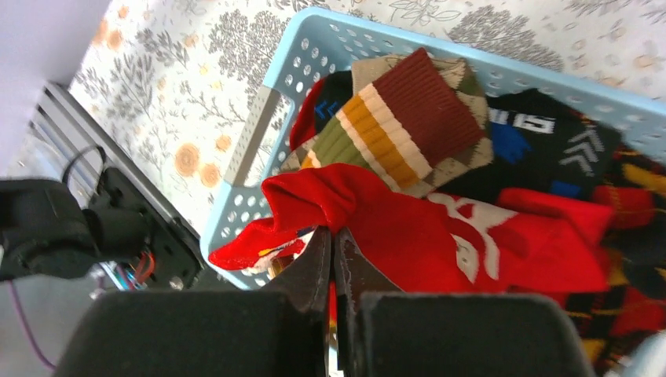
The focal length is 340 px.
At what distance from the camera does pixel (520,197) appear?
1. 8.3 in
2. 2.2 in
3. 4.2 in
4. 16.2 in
1
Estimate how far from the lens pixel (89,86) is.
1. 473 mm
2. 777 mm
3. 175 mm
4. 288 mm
1
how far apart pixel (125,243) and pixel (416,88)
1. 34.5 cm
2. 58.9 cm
1
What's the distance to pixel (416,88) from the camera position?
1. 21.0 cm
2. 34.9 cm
1
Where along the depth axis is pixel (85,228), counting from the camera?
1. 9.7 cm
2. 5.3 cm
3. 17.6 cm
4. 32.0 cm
4
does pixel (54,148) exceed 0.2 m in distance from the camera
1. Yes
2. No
1
